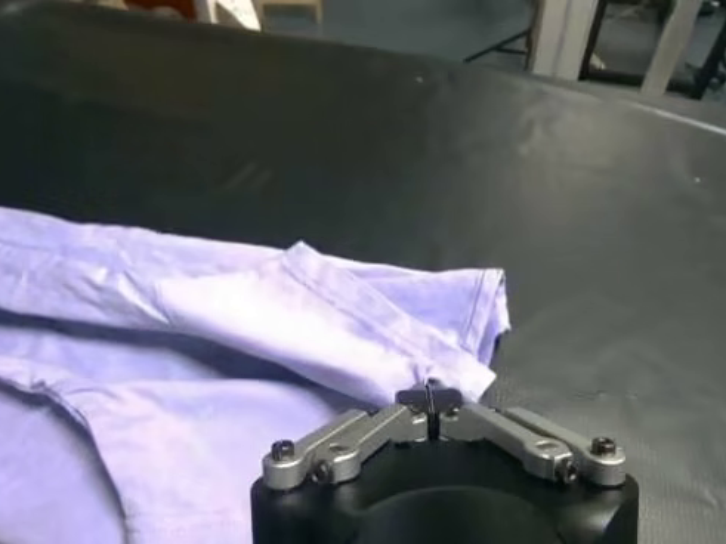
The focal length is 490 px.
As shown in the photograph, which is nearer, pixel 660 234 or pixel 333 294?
pixel 333 294

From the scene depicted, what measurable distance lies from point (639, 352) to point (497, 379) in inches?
3.63

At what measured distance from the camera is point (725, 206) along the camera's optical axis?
370 mm

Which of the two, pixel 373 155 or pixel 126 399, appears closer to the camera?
pixel 126 399

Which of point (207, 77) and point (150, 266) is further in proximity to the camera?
point (207, 77)

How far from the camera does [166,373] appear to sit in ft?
0.926

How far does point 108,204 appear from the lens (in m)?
0.394

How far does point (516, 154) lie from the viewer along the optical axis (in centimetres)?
42.3

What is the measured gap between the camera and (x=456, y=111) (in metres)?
0.473

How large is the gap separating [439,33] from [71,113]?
8.017 feet

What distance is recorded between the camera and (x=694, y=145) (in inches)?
16.81

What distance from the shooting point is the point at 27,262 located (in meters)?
0.307

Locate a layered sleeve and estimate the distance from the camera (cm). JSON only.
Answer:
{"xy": [328, 320], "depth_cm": 26.9}

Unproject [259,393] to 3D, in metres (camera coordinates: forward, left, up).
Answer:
(0.277, 0.057, -0.068)

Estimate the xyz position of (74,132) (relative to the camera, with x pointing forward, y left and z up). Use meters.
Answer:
(0.466, 0.261, 0.127)

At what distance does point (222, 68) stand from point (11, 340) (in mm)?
361

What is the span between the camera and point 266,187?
40.2 centimetres

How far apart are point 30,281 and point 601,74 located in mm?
2379
